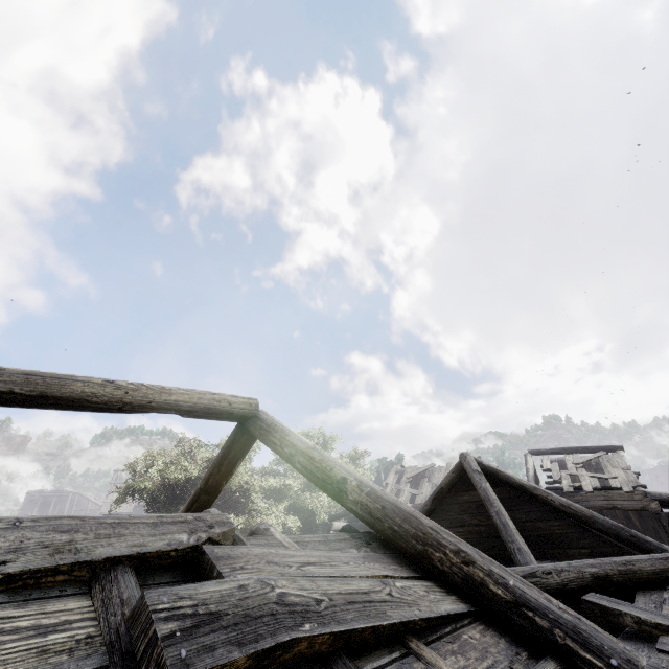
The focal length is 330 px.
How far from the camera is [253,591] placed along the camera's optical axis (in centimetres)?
169

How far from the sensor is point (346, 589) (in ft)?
6.91

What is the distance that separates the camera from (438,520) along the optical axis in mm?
12125

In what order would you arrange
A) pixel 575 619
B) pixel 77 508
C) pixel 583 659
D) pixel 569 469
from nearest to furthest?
pixel 583 659 < pixel 575 619 < pixel 569 469 < pixel 77 508

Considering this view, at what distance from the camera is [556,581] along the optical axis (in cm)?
508

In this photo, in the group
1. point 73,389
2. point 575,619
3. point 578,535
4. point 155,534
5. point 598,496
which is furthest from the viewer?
point 598,496

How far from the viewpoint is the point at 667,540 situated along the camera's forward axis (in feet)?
47.0

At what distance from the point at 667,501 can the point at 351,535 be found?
62.9 ft

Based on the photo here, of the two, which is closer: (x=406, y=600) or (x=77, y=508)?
(x=406, y=600)

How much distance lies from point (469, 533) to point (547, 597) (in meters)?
10.2

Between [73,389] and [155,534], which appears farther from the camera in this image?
[73,389]

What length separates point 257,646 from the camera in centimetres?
136

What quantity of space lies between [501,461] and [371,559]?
63.7m

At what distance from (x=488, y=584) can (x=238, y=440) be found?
4255 millimetres

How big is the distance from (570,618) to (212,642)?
2.64m

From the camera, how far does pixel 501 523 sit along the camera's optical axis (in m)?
8.74

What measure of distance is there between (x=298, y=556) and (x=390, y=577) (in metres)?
0.83

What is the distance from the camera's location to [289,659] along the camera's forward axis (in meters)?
1.49

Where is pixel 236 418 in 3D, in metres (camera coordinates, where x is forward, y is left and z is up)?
(5.58, 1.63, -1.40)

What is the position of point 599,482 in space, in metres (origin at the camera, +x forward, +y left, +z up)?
(16.95, -13.43, -7.50)

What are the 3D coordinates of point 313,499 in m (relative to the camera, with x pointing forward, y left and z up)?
(23.00, 1.47, -11.32)

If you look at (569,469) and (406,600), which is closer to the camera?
(406,600)

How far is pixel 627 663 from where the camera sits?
2.18m
